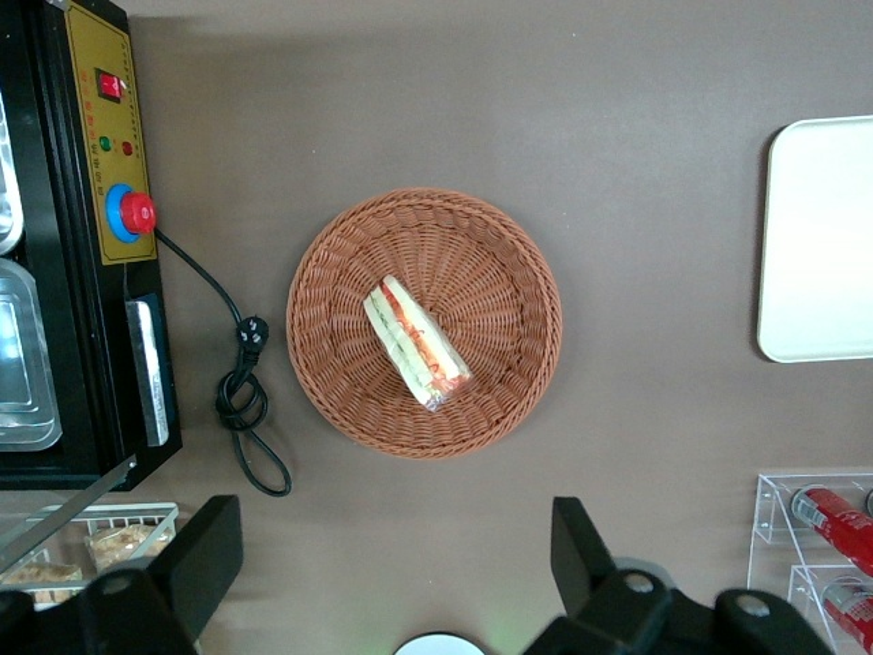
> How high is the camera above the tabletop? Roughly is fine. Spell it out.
sixty centimetres
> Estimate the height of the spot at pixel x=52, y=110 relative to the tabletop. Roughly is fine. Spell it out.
thirteen centimetres
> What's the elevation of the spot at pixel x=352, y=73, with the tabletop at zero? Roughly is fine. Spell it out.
zero centimetres
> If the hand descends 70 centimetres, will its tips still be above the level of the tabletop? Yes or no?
no
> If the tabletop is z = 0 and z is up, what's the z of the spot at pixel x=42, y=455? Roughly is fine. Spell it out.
thirteen centimetres
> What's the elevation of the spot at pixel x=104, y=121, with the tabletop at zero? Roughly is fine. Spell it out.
nine centimetres
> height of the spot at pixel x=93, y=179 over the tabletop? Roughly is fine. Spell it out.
eleven centimetres
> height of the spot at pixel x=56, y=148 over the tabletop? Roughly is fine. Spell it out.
thirteen centimetres
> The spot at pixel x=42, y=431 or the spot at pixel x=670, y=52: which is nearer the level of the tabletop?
the spot at pixel x=670, y=52
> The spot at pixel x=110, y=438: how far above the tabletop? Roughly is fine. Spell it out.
thirteen centimetres
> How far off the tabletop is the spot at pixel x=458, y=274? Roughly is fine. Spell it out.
two centimetres
